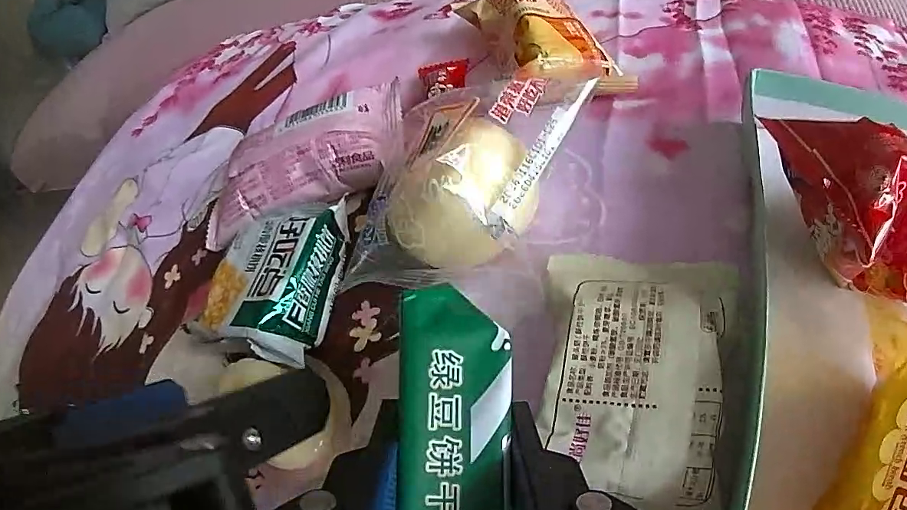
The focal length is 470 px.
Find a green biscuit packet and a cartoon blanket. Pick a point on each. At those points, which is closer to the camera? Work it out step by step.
Green biscuit packet: at (453, 440), depth ≈ 10.1 cm
Cartoon blanket: at (633, 149), depth ≈ 17.8 cm
Compare the depths: 10.1 < 17.8
Closer: green biscuit packet
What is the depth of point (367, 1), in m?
0.381
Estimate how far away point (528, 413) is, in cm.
11.0
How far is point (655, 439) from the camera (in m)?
0.105
